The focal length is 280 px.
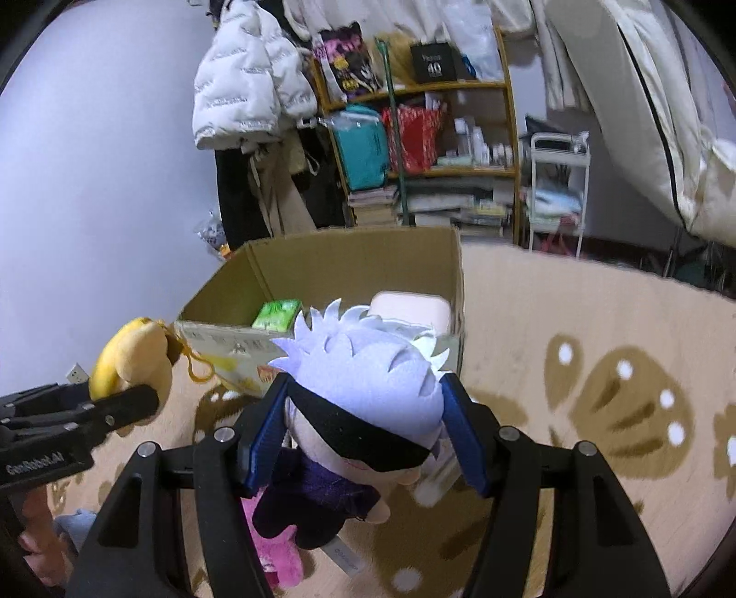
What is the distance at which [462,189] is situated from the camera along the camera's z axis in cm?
99.7

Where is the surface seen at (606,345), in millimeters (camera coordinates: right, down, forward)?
(271, 45, 233)

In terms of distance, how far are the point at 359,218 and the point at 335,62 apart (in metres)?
0.65

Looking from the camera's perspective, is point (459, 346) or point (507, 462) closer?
point (507, 462)

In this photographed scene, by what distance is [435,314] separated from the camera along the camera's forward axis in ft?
0.83

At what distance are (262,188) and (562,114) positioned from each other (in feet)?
4.15

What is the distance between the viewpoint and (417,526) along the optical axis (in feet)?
0.53

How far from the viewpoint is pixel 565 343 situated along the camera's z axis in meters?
0.25

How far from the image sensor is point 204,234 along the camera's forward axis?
3.485ft

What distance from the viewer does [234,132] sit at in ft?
2.24

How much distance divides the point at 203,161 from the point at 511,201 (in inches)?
52.53

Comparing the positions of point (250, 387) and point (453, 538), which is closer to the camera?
point (453, 538)

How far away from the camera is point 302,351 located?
10.9cm

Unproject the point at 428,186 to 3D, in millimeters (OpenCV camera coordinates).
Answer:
(242, -464, 1028)

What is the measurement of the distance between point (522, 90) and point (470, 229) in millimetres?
679

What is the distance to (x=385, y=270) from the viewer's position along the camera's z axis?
30.2 cm

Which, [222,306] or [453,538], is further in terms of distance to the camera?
[222,306]
